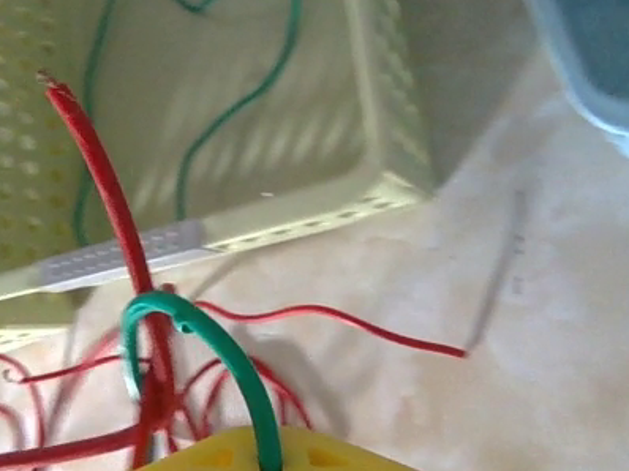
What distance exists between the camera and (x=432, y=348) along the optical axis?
24.2cm

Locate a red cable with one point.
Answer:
(111, 206)

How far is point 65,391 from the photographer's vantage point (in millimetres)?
327

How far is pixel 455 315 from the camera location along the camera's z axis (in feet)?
0.79

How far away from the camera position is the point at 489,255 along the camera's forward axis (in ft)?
0.78

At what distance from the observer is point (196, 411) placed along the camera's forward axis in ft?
0.94

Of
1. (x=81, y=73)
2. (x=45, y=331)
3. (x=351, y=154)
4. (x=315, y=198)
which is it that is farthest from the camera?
(x=81, y=73)

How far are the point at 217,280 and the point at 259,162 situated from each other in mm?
59

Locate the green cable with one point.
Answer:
(255, 394)

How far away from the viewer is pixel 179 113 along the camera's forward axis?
12.20 inches

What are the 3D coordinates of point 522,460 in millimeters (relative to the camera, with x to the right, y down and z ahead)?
(72, 78, 223)

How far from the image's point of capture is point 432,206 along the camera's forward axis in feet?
0.82

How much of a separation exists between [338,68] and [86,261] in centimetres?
13.5

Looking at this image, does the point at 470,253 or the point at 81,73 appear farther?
the point at 81,73

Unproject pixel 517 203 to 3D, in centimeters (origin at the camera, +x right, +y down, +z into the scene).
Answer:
(7.4, -1.2, 23.5)

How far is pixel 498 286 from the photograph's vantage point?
0.23m

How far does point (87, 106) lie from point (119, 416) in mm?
170

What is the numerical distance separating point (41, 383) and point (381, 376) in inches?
7.87

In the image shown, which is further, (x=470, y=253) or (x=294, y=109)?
(x=294, y=109)
